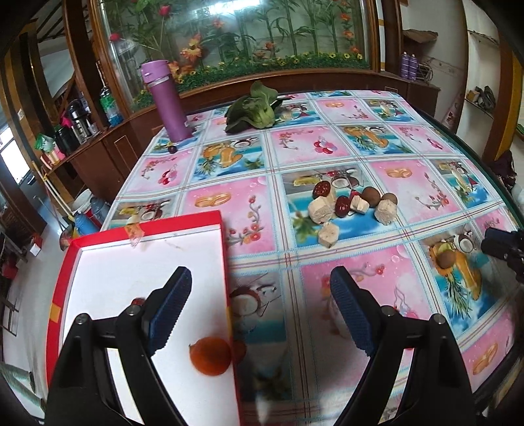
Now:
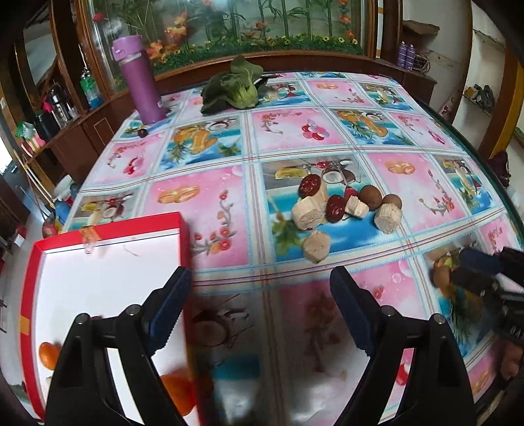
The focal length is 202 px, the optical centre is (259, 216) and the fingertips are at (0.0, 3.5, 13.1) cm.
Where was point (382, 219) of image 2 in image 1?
[380, 212]
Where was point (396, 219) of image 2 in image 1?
[392, 211]
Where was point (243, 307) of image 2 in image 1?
[271, 282]
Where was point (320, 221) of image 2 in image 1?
[331, 216]
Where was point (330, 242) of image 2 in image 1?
[339, 232]
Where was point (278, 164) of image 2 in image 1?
[295, 175]
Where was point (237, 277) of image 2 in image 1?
[266, 260]
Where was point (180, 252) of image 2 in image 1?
[221, 242]
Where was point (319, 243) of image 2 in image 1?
[330, 231]
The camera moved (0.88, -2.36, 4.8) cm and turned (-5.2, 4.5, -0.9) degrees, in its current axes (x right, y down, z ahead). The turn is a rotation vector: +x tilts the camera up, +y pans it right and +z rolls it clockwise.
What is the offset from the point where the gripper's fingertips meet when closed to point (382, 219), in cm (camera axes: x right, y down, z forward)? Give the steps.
Same point in image 1: (380, 212)
Lens distortion: significant, but it mostly cancels in the depth
With the camera's turn undone = (380, 212) rotated by (5.2, -4.5, 0.9) degrees = (360, 196)
Shift in y = 196 - 219 = -23 px
Pixels from centre = 196 - 216 = -20 px
Depth = (focal length · move down - pixels from centre · move ahead) / shift = (202 · (-2.36) - (-20) · 4.8) / (-23) = (-476.72 - (-96)) / (-23) = -380.72 / (-23) = 16.6 cm
Right of the camera ≈ 11.6 cm
Down from the camera ≈ 0.3 cm
From the fingertips = (right, down, depth) - fingertips = (11.6, 0.3, 16.6) - (0.0, 3.5, 13.1) = (11.6, -3.2, 3.5) cm
Between the fingers? no
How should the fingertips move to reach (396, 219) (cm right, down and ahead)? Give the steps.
Same point in image 1: (392, 211)
Lens distortion: significant, but it mostly cancels in the depth
With the camera's turn undone = (392, 211) rotated by (5.2, -4.5, 0.9) degrees = (371, 195)
Shift in x = 371 - 396 = -25 px
Pixels from centre = 371 - 259 = 112 px
Depth = (focal length · move right - pixels from centre · move ahead) / shift = (202 · 0.88 - 112 · 4.8) / (-25) = (177.76 - 537.6) / (-25) = -359.84 / (-25) = 14.4 cm
Right of the camera ≈ 11.7 cm
Down from the camera ≈ 0.3 cm
From the fingertips = (right, down, depth) - fingertips = (11.7, 0.3, 14.4) - (0.0, 3.5, 13.1) = (11.7, -3.2, 1.3) cm
Between the fingers? no
